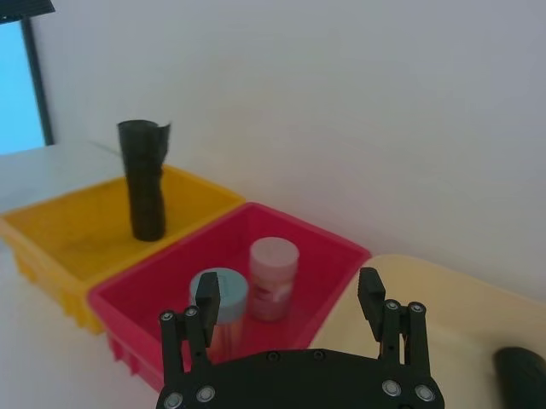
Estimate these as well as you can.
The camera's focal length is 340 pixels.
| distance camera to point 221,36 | 0.430 metres |
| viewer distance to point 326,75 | 0.368 metres |
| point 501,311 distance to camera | 0.301 metres |
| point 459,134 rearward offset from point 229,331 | 0.050 metres |
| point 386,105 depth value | 0.343 metres |
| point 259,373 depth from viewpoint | 0.106 metres |
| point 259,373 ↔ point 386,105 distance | 0.309 metres |
